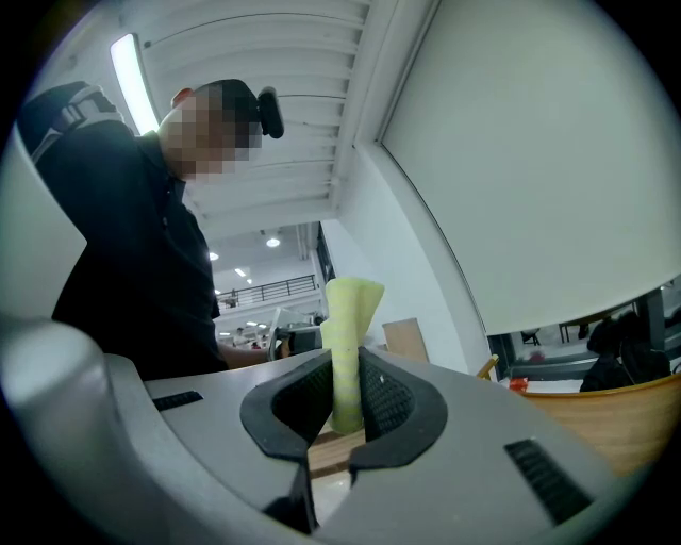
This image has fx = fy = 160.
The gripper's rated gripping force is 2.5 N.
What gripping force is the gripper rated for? The gripper is rated for 2.5 N.
Which is closer to the camera if you compare the surface at column 448, row 155 and the surface at column 345, row 312? Answer in a sentence. The surface at column 345, row 312 is nearer the lens.
Estimate depth: the surface at column 410, row 159. Tell me briefly. 103.7 cm.
How far into the scene is the surface at column 386, row 128, counting from the camera? Answer in a sentence. It's 114.8 cm away.
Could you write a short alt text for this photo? Fisheye view of a gripper holding a pale yellow-green cloth beside a person in a dark top.
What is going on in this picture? A black-padded gripper holds a bunched pale yellow-green cloth while a person in dark clothing, with a device strapped to their head, stands on the left in a white-ceilinged indoor space.
Would you say the surface at column 460, row 191 or the cloth at pixel column 346, row 342 is farther from the camera? Answer in a sentence. The surface at column 460, row 191 is the more distant one.
